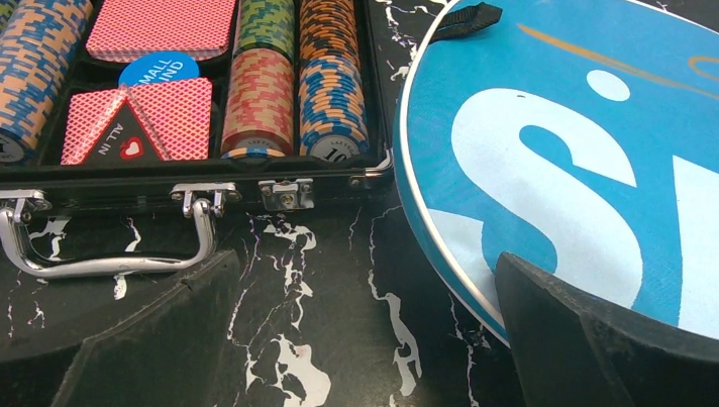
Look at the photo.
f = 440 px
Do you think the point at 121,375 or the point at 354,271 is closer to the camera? point at 121,375
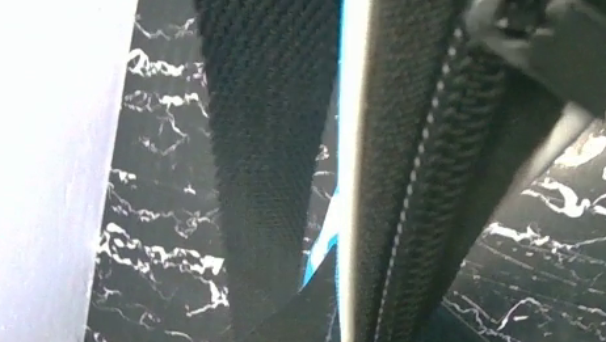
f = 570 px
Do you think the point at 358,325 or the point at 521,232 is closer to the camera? point at 358,325
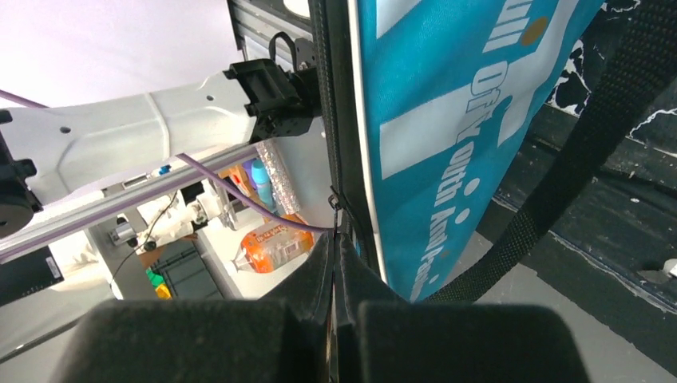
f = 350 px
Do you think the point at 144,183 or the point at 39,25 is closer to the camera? point at 39,25
